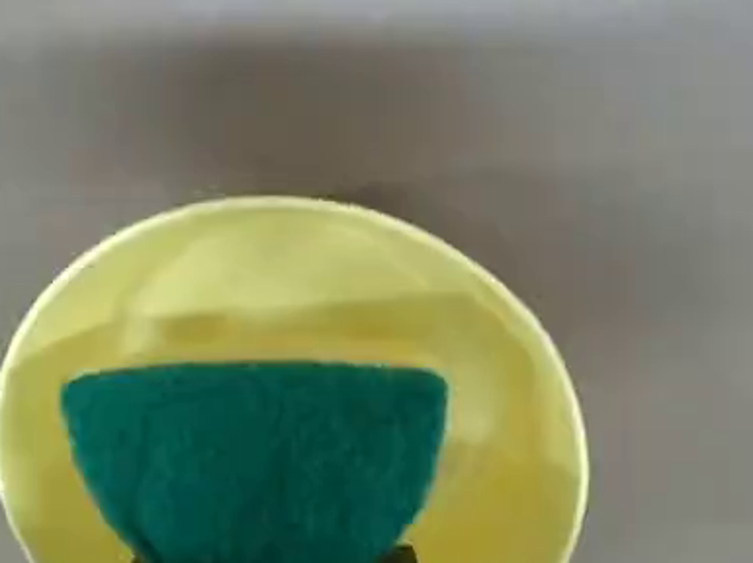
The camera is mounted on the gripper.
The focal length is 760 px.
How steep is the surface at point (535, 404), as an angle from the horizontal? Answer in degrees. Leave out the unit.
75
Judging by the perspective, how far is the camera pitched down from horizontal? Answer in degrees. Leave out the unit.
72
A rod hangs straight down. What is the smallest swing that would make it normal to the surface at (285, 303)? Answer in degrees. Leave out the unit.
1
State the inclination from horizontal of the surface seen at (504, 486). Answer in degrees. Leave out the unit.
69
